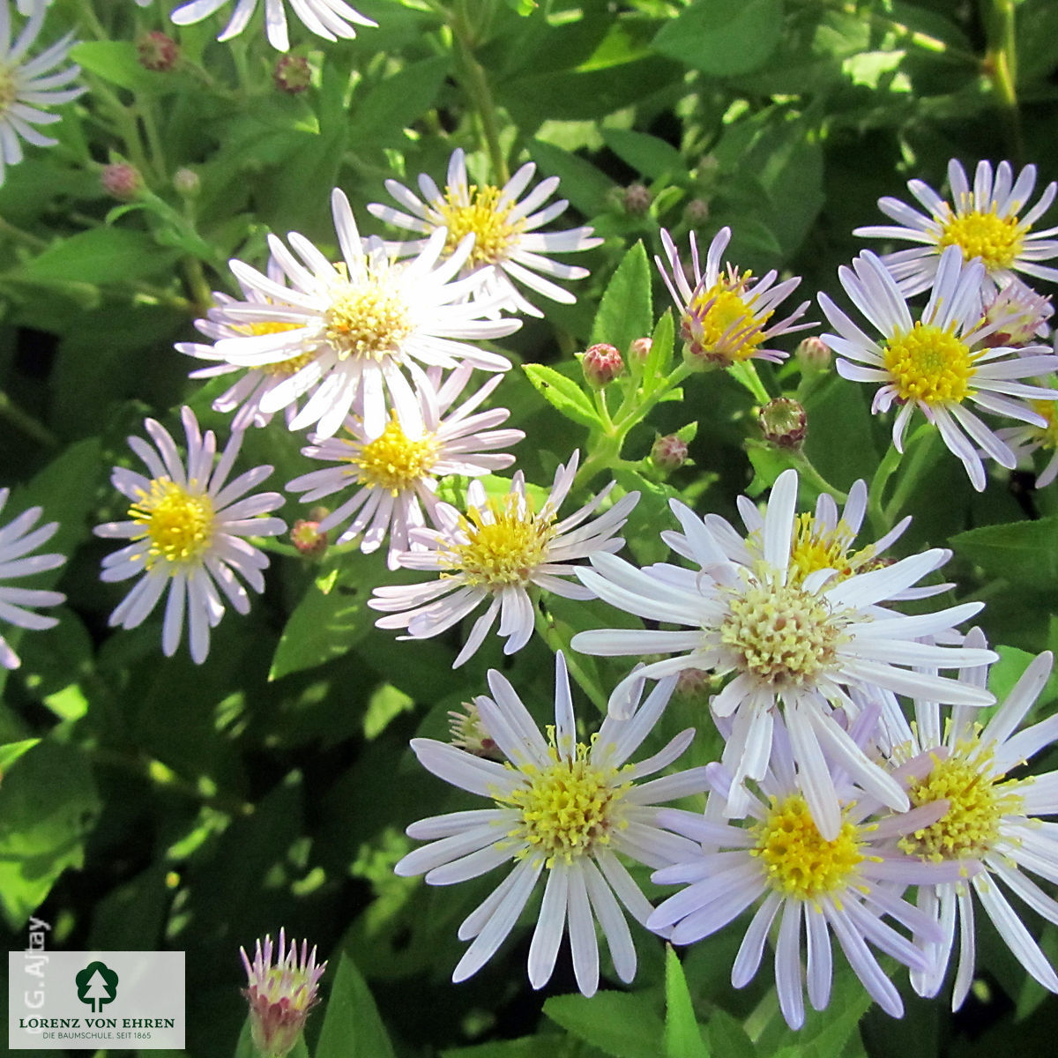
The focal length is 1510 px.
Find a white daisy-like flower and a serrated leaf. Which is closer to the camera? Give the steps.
White daisy-like flower: at (784, 644), depth: about 11.8 cm
Serrated leaf: at (625, 302), depth: about 14.2 cm
Comparison: 11.8 < 14.2
Closer to the camera: white daisy-like flower
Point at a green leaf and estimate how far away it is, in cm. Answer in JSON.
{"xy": [99, 257], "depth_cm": 16.0}
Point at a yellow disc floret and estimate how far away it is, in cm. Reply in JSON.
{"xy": [566, 805], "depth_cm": 12.7}
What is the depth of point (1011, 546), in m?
0.135
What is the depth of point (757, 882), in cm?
12.0
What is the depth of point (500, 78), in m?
0.166
